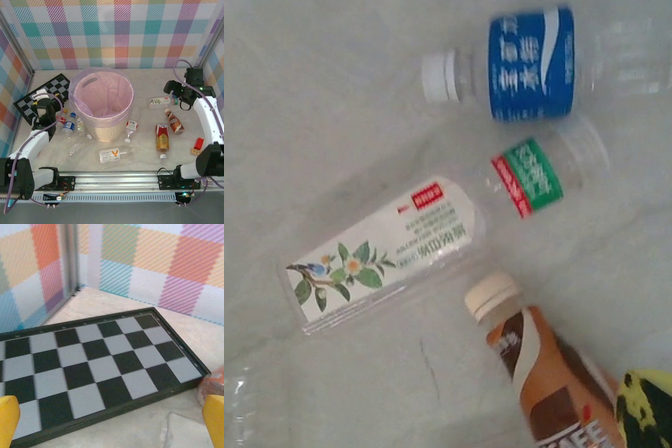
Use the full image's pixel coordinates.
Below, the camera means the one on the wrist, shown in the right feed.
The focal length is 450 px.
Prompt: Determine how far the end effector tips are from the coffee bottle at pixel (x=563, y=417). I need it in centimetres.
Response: Something like 17.1 centimetres.

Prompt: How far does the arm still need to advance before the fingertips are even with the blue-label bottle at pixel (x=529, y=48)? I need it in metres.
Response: 0.194 metres from the fingertips.

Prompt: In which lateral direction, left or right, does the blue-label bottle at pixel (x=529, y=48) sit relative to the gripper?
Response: Right, I think.

